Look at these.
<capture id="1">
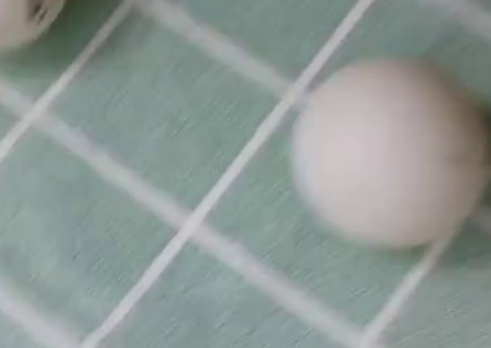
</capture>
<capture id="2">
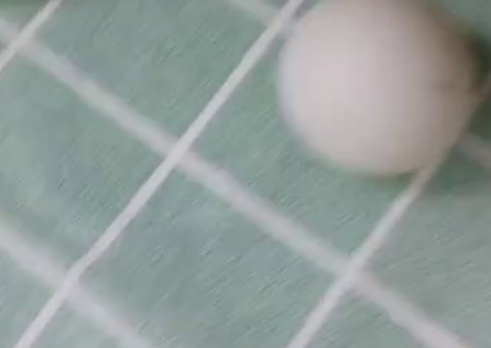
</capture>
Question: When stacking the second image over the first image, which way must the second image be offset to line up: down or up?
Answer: down

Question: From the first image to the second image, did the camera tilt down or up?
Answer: down

